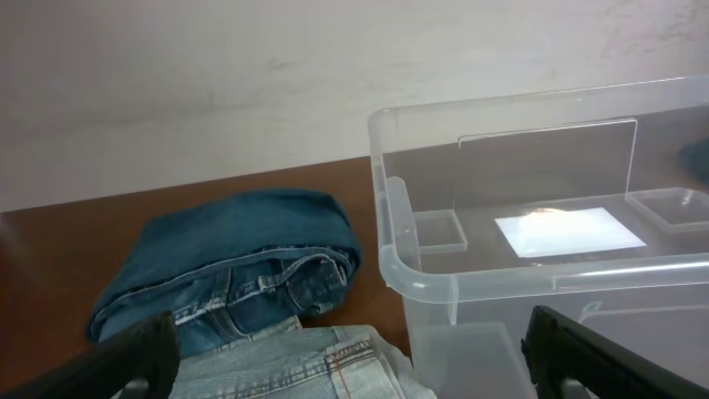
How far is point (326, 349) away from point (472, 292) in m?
0.14

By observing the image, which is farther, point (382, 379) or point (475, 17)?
point (475, 17)

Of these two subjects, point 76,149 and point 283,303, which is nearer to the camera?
point 283,303

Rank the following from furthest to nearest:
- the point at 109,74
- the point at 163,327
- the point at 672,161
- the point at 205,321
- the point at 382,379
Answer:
1. the point at 109,74
2. the point at 672,161
3. the point at 205,321
4. the point at 382,379
5. the point at 163,327

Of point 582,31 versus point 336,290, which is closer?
point 336,290

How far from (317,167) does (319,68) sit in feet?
0.53

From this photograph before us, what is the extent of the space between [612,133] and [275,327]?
409 mm

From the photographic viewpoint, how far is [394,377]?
0.23 m

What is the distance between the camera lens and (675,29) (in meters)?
0.59

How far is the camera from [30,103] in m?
0.53

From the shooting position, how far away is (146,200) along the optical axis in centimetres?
58.4

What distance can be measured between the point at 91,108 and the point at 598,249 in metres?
0.71

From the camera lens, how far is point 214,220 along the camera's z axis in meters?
0.37

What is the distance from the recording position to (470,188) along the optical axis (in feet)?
1.39

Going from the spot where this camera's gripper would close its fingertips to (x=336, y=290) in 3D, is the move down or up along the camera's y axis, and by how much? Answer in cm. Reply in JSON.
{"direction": "down", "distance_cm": 4.4}

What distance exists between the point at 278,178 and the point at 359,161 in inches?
5.51

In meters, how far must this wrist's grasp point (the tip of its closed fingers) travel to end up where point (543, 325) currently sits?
0.05

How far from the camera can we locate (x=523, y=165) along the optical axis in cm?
41.2

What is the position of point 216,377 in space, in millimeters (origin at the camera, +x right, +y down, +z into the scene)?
(-100, 126, 255)

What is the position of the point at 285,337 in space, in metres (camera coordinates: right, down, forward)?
(-0.056, 0.107, 0.281)

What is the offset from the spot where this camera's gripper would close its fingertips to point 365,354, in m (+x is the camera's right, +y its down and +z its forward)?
(0.007, 0.071, 0.149)

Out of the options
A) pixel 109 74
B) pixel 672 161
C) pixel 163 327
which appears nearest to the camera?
pixel 163 327

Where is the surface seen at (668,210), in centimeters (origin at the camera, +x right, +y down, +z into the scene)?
(35.9, 1.1, 40.9)

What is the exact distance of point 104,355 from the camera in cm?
6.9

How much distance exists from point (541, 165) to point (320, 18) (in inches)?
14.38

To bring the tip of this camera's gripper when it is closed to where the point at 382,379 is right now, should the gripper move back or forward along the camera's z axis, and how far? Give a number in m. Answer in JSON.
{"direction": "forward", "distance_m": 0.133}

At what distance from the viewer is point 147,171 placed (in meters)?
0.60
